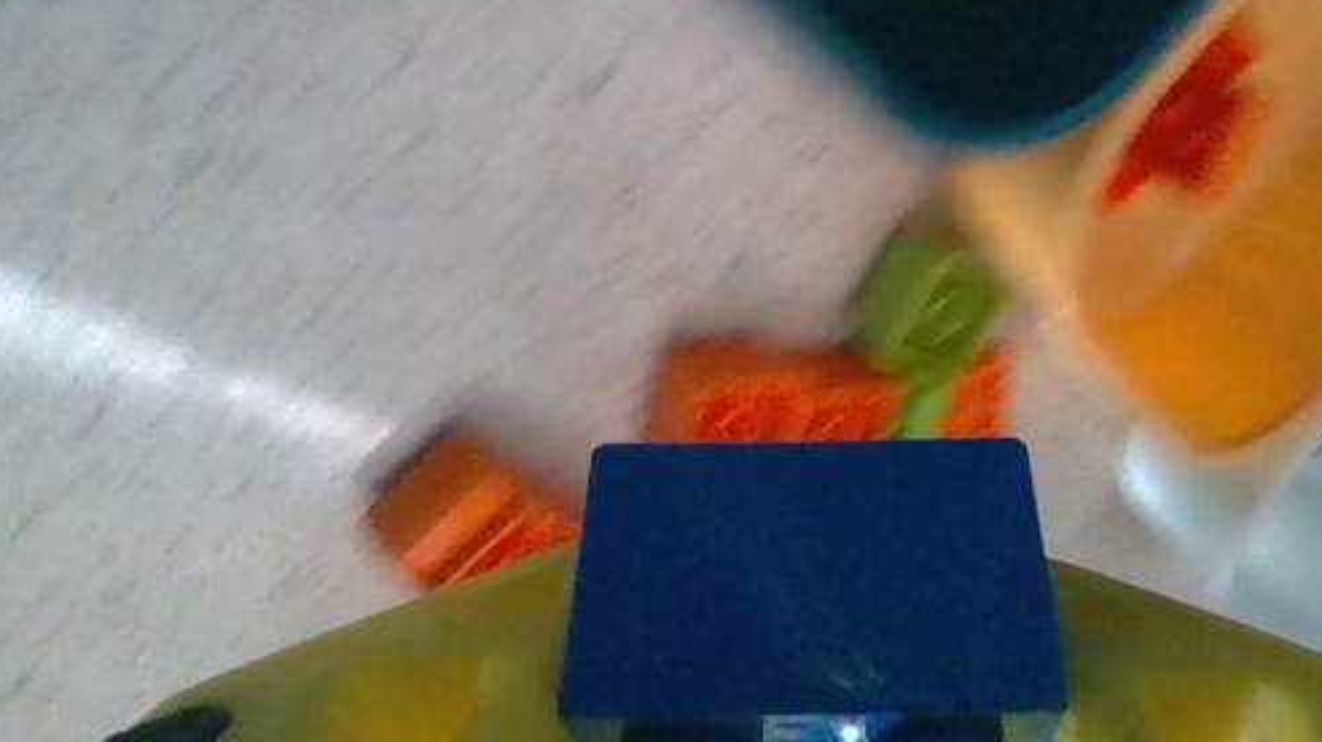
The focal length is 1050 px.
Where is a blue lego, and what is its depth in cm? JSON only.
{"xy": [815, 654], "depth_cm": 6.6}
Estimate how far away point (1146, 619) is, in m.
0.076
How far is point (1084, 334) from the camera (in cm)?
23.8
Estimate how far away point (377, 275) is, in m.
0.218
